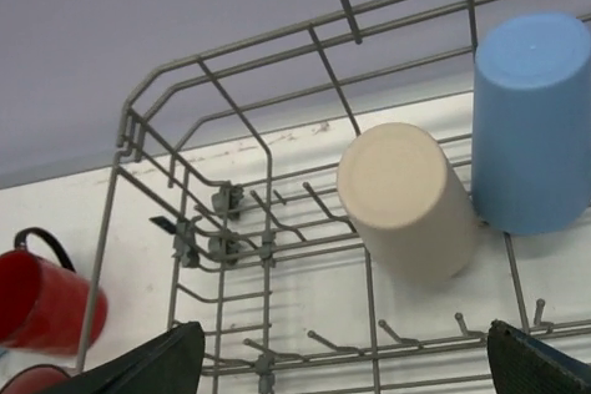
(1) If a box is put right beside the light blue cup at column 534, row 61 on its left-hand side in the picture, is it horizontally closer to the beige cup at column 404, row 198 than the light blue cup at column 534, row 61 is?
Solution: Yes.
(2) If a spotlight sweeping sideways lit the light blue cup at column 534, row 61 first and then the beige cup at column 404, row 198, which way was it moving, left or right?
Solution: Left.
